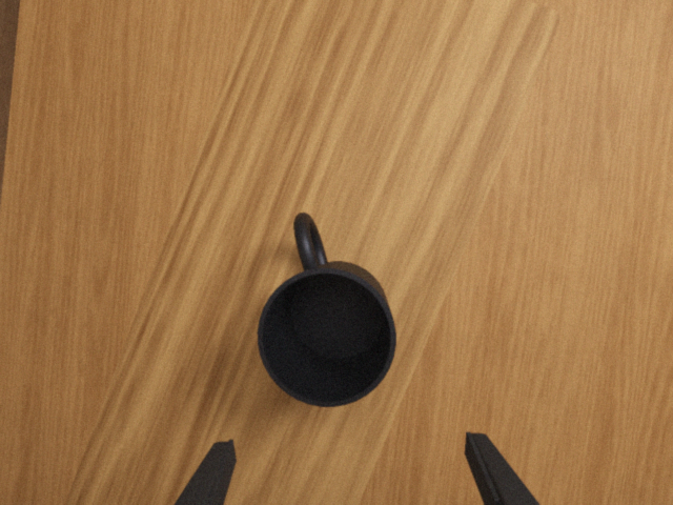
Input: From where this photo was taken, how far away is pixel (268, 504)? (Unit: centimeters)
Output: 31.2
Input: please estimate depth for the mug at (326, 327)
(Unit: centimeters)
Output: 30.1
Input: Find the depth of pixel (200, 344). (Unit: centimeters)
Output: 31.4
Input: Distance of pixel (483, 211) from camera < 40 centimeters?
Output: yes
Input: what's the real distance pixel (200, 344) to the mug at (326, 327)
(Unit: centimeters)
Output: 10.4
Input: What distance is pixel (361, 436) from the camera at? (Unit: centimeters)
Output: 30.5
